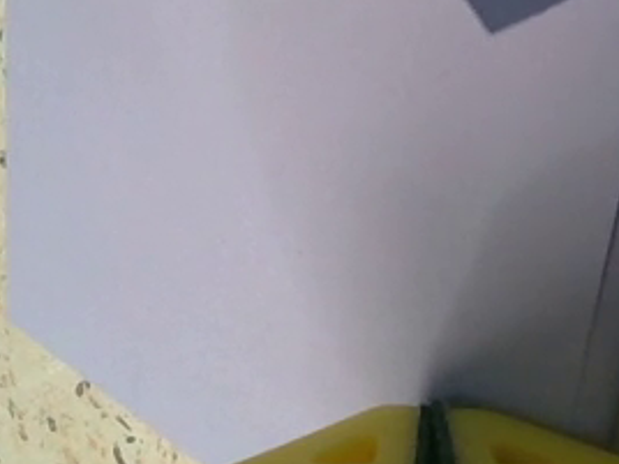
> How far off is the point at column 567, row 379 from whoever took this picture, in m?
Around 0.082m.
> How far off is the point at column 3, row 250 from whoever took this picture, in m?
Around 0.148m.
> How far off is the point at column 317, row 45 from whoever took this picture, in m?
Around 0.088m.
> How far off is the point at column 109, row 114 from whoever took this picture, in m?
Around 0.116m.
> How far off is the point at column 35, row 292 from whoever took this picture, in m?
Around 0.143m.
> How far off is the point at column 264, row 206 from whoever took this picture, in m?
Around 0.101m.
